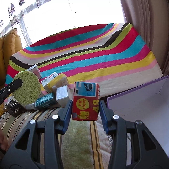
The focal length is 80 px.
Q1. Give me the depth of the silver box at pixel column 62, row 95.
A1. 0.19 m

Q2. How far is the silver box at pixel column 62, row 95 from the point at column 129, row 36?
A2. 0.44 m

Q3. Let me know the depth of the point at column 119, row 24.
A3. 0.40 m

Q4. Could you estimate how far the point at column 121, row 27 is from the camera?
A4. 0.38 m

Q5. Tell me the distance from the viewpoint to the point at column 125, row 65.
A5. 0.29 m

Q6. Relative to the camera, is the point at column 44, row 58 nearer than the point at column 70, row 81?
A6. no

